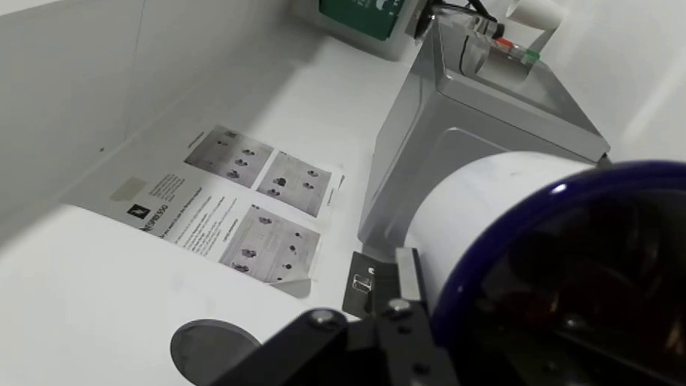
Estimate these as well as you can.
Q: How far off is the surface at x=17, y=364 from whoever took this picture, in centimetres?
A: 33.8 centimetres
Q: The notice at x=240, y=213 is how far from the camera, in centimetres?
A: 79.2 centimetres
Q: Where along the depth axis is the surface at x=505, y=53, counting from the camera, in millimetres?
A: 971 millimetres
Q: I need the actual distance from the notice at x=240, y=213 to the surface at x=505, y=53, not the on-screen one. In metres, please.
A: 0.566 metres
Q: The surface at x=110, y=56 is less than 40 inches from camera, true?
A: yes
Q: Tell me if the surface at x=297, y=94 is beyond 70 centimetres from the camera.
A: yes
